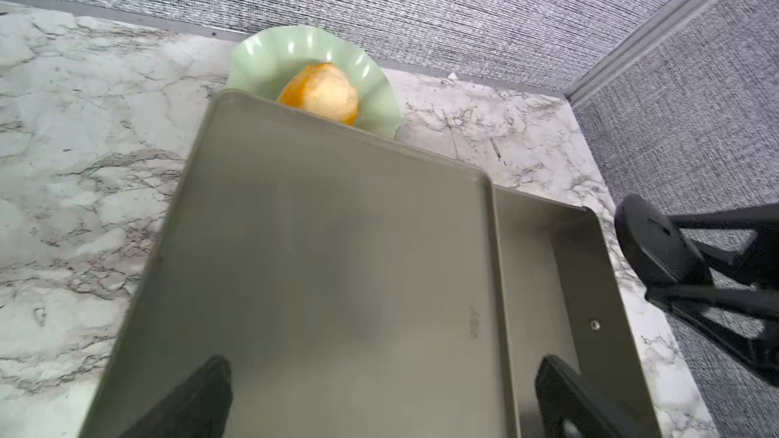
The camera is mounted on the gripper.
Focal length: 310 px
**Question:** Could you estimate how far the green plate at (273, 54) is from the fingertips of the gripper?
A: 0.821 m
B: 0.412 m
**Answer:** B

